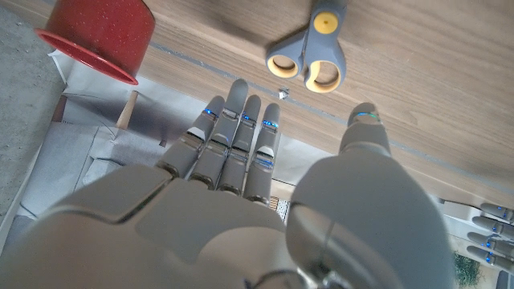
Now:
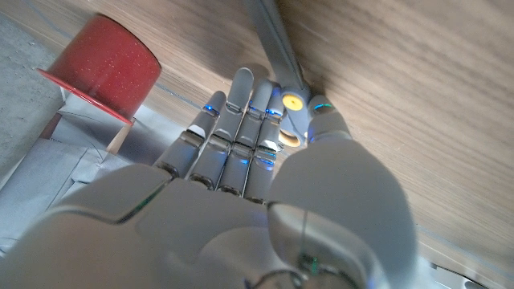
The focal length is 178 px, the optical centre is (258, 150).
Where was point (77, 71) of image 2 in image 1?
[73, 25]
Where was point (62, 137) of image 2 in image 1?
[72, 118]
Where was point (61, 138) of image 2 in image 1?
[72, 119]
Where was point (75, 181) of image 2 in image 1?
[95, 159]
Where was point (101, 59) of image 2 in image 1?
[93, 10]
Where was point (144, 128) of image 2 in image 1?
[148, 101]
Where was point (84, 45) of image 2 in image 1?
out of view
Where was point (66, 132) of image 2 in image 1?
[75, 113]
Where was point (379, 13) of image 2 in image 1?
out of view
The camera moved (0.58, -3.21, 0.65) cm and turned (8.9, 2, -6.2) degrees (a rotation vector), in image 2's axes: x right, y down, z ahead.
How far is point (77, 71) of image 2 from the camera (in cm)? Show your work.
Same point in image 1: (73, 25)
Lens distortion: small, but non-square pixels can throw off triangulation
Depth by eye ≈ 18.7 cm
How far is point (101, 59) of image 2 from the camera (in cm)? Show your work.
Same point in image 1: (93, 10)
Lens distortion: small, but non-square pixels can throw off triangulation
Depth by eye ≈ 19.6 cm
